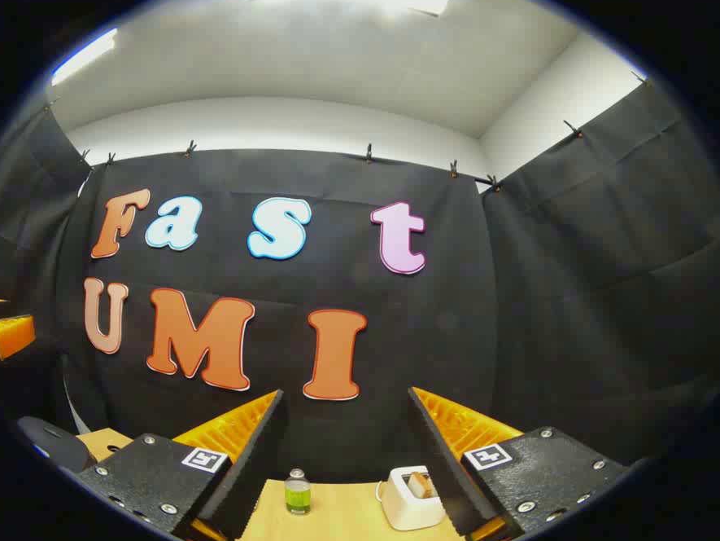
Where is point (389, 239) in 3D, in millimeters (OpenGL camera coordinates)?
(101, 122, -890)

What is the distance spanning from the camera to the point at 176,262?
68.7 centimetres

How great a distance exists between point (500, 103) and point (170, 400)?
331.2cm

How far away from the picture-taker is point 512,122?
1.753 meters

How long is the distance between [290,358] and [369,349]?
239mm

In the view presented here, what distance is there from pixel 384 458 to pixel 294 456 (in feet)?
0.937

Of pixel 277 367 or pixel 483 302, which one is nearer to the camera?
pixel 277 367

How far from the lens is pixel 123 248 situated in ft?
2.152

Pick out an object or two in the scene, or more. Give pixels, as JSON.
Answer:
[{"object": "small green bottle", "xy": [298, 491]}]

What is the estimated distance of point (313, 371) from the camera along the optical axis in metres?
0.702

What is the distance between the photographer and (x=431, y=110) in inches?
81.35

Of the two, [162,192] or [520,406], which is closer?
[520,406]

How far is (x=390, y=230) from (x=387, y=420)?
71.3cm

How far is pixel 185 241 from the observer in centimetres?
71.7

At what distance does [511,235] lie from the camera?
1.011m

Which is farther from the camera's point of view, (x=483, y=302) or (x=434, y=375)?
(x=483, y=302)

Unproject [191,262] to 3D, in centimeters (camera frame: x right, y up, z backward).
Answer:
(-52.7, 3.0, -69.9)

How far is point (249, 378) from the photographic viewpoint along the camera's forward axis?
0.651 metres
